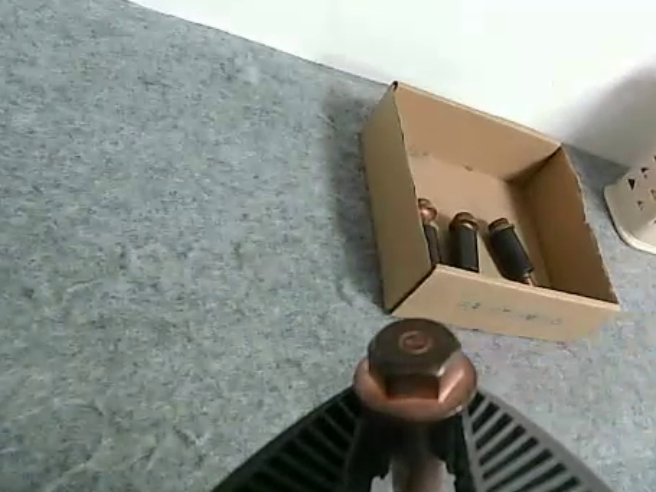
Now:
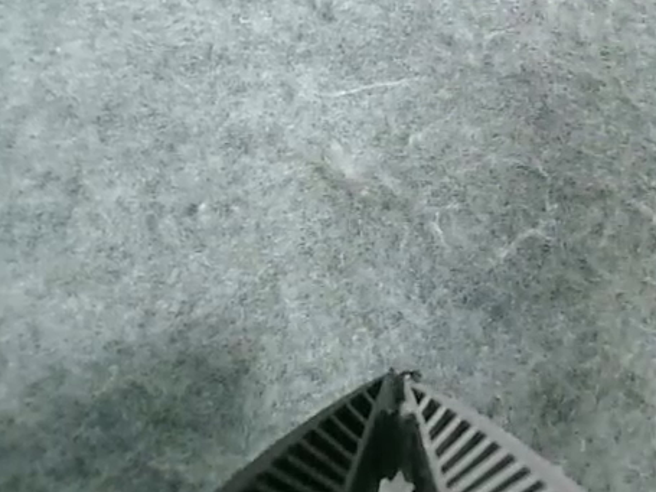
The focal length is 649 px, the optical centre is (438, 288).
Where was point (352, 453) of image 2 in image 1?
on the gripper
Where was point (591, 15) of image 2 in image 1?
[173, 264]
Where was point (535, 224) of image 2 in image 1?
[89, 455]
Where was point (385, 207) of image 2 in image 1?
out of view
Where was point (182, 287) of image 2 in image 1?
out of view
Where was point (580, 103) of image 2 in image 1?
[150, 342]
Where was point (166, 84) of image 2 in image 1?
out of view
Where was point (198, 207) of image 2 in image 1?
out of view
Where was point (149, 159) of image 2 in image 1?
out of view
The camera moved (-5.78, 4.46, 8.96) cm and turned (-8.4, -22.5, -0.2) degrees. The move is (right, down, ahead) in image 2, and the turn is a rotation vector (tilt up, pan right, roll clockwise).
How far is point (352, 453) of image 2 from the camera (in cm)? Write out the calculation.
Match in image 1: it moves with the camera, so can't triangulate
Estimated depth ≈ 11.0 cm
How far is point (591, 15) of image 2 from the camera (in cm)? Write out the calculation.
Match in image 1: (173, 264)
Lens distortion: small
Corrected for the turn = (173, 264) rotated by (8.4, 22.5, 0.2) degrees = (440, 171)
Disparity in y = 171 − 15 = 156 px
Pixels from centre = 171 − 288 = -117 px
Depth = (focal length × move down − pixels from centre × move ahead) / disparity = (649 × 4.46 − (-117) × 8.96) / 156 = (2894.54 − (-1048.32)) / 156 = 3942.86 / 156 = 25.3 cm
